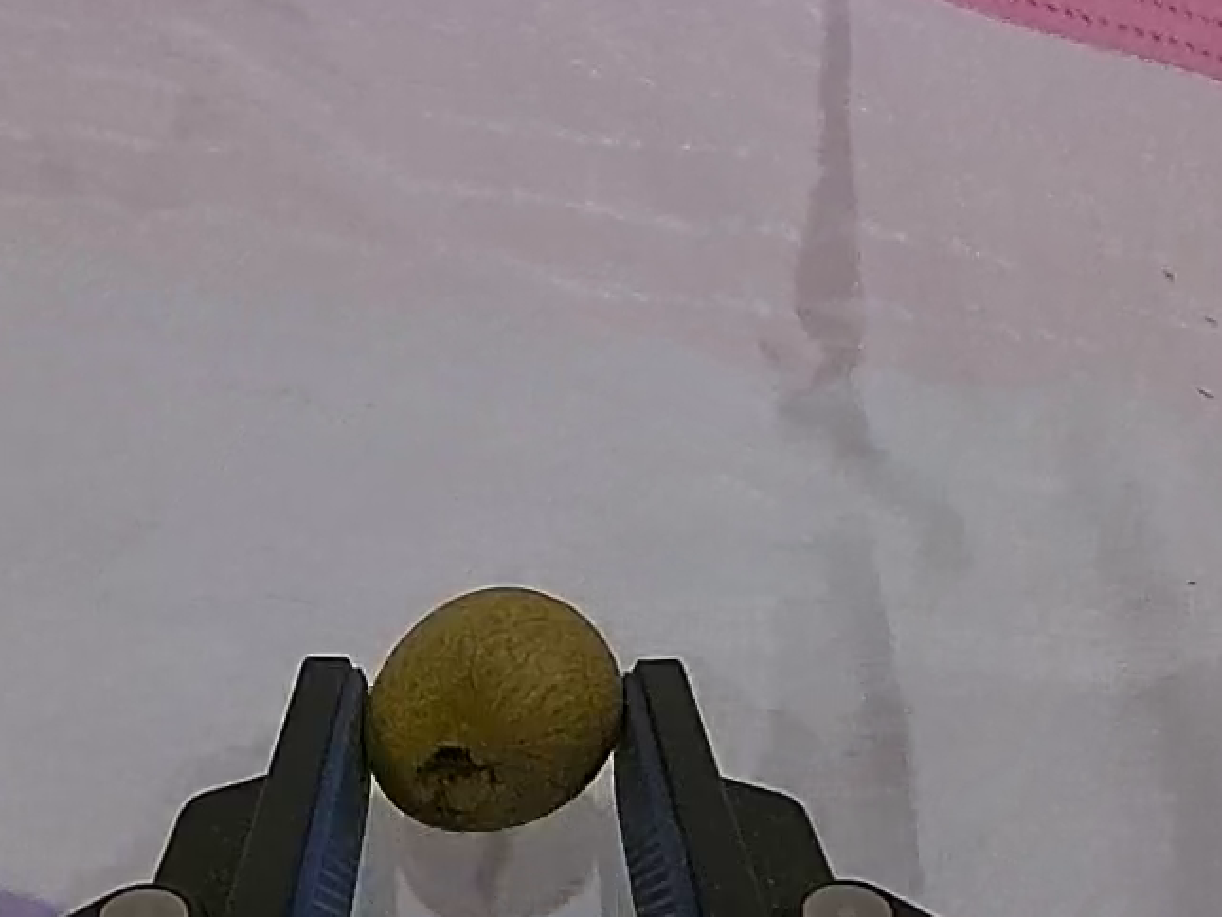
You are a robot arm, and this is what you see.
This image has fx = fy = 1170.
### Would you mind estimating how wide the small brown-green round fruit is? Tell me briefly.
Roughly 2.5cm.

